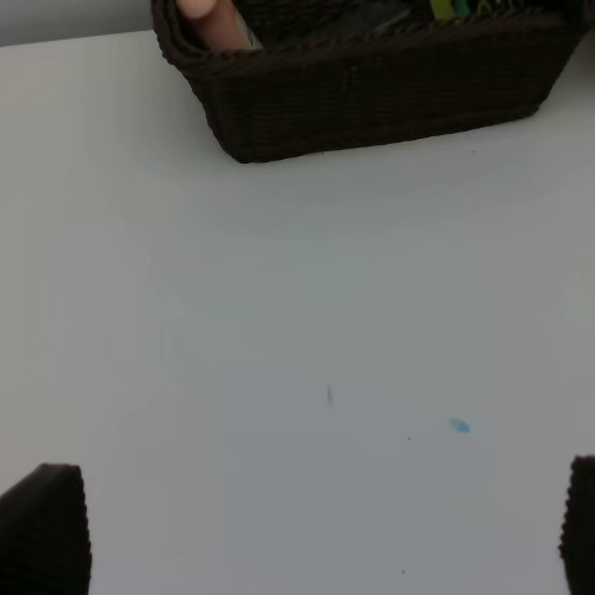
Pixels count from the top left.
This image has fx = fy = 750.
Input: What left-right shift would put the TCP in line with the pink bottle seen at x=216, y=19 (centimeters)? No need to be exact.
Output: 6 left
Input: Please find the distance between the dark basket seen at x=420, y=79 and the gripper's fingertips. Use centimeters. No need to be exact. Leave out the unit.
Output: 42
